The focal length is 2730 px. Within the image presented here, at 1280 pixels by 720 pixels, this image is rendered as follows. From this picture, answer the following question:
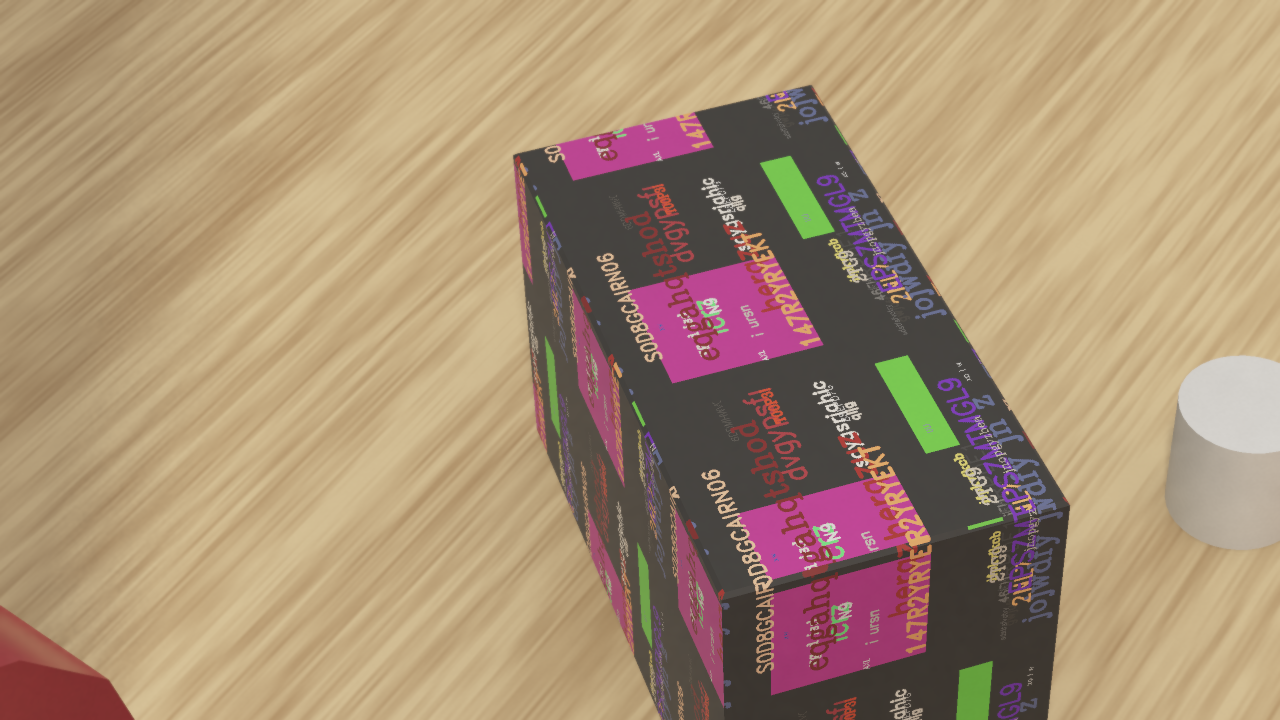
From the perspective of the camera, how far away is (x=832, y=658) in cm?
46.8

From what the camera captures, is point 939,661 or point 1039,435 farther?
point 1039,435

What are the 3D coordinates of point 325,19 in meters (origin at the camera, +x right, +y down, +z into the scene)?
(-0.080, -0.087, 0.696)

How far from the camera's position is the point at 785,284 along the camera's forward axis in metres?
0.50

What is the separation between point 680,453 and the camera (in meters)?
0.47

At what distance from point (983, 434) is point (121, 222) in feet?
0.83

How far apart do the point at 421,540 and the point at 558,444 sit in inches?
1.36

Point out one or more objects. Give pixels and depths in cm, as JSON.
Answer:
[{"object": "cap", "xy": [1227, 454], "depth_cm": 53.7}]

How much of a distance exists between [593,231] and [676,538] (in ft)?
0.23

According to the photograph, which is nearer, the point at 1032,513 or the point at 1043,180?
the point at 1032,513

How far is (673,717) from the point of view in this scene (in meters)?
0.51

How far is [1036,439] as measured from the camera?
579 millimetres

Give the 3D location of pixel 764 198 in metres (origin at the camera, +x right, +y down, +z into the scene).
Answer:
(0.024, -0.031, 0.520)

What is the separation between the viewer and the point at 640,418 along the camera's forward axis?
0.48 metres

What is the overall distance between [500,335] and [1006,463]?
171 mm

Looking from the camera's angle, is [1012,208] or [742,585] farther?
[1012,208]

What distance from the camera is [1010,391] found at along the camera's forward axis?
0.59 metres

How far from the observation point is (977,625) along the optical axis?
0.47 metres
